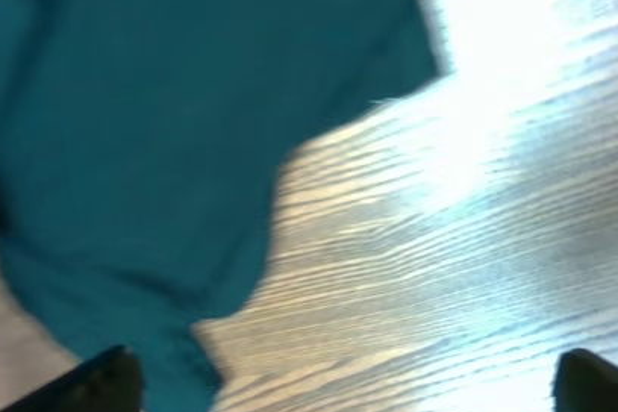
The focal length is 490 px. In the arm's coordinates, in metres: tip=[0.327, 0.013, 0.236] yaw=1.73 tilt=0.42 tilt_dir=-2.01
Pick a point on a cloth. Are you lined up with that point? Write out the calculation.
Cloth: at (164, 46)
Spot straight below the gripper: (479, 179)
Offset right in the image: about -0.248 m
Offset up in the image: about 0.091 m
Image right, in the arm's axes = (cos(yaw), sin(yaw)) = (cos(1.73), sin(1.73)) = (-0.159, 0.987)
Image up, in the arm's axes = (-sin(yaw), cos(yaw)) = (-0.987, -0.159)
Move = offset right * image right + offset up * image up = -0.248 * (-0.159, 0.987) + 0.091 * (-0.987, -0.159) = (-0.050, -0.259) m
Goal = tip + move = (0.327, 0.013) + (-0.050, -0.259) = (0.277, -0.246) m
Length of the move = sqrt((-0.050)^2 + (-0.259)^2) = 0.264 m
Lined up (within 0.02 m)? 0.264 >= 0.02, so no
